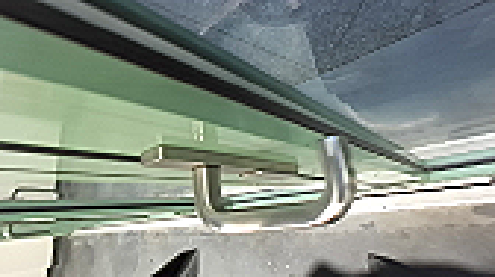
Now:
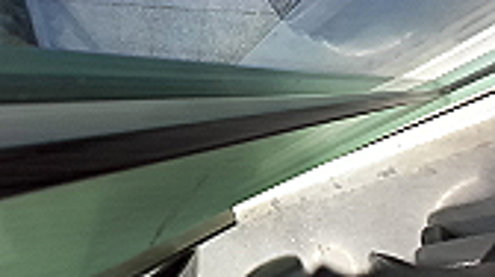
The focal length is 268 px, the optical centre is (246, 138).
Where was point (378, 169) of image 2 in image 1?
[361, 221]
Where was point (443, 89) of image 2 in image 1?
[427, 168]
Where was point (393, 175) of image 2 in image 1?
[372, 229]
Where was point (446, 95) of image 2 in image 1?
[429, 176]
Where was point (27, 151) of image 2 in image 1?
on the gripper
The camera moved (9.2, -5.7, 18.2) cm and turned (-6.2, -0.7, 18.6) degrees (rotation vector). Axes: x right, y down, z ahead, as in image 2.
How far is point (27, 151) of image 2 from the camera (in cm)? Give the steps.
Same point in image 1: it moves with the camera, so can't triangulate
Depth by eye ≈ 11.1 cm
